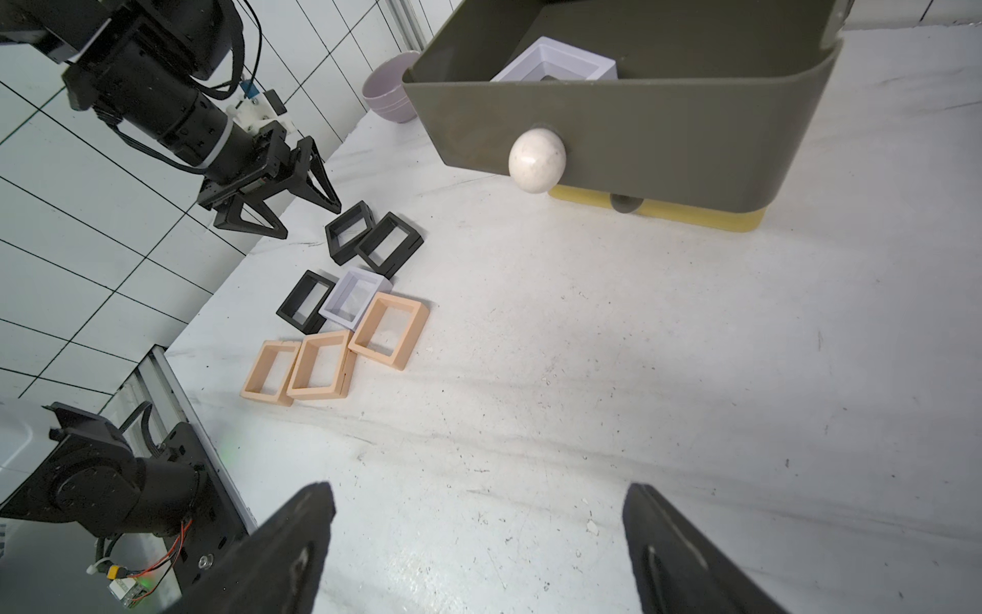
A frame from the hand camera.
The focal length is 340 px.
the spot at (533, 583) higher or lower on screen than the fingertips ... Lower.
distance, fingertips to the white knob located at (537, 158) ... 5.4 inches.
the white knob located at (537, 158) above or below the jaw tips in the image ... Above.
